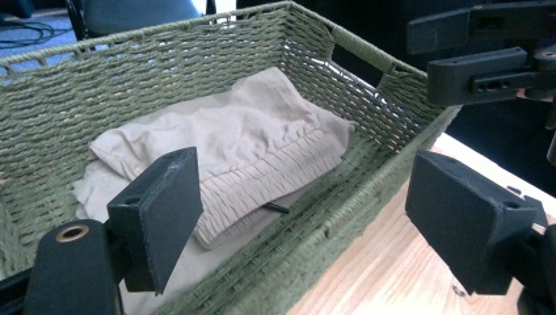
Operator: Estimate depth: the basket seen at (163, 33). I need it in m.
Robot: Somewhere near 0.289 m.
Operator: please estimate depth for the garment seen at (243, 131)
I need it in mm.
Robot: Approximately 336 mm.
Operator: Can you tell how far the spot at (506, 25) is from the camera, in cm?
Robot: Depth: 18.2 cm.
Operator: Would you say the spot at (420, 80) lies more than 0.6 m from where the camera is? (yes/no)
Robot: No
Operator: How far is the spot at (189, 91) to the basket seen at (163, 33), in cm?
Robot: About 7.9 cm, straight-line.
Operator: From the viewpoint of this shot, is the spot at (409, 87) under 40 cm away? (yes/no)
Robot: Yes
